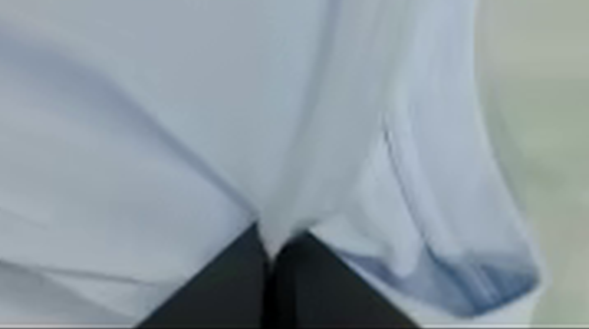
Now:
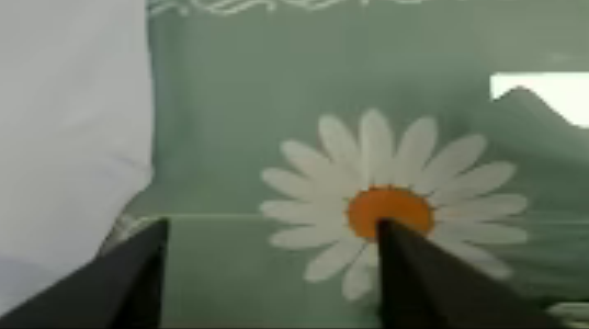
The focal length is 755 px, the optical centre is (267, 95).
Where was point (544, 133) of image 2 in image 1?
out of view
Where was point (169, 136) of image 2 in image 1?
out of view
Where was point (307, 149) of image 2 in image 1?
out of view
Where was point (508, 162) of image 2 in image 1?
out of view
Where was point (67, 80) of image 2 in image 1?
out of view
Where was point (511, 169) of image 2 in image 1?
out of view
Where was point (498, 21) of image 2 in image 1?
out of view
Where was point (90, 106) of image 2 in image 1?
out of view
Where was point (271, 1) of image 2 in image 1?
out of view
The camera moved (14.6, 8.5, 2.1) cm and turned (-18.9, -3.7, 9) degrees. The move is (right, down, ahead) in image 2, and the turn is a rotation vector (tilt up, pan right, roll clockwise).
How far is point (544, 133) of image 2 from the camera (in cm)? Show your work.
Same point in image 1: out of view, so can't triangulate
Depth ≈ 30.6 cm
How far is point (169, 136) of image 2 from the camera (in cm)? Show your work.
Same point in image 1: out of view, so can't triangulate
Depth ≈ 33.8 cm
